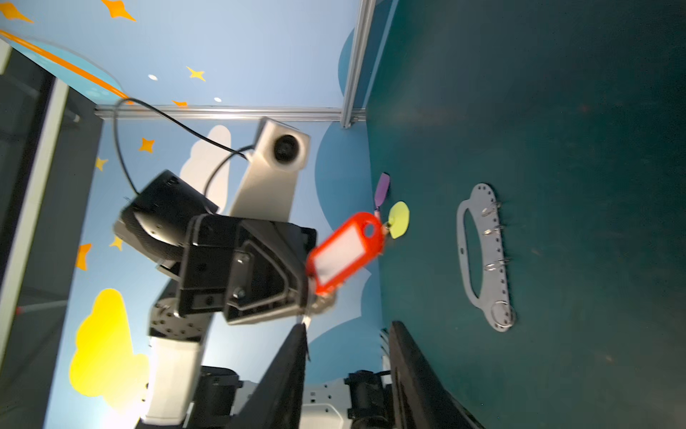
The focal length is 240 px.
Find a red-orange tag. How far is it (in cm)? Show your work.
Pixel: (353, 245)
Endpoints: (330, 235), (358, 270)
Apparent span = √((358 - 330)² + (270 - 235)²) = 45 px
Real span ≈ 2.0 cm
Distance = focal length × real span / apparent span = 240 × 2.0 / 45 = 10.7 cm
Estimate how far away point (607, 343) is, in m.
0.165
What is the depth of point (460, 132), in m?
0.327
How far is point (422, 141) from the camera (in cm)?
43.9
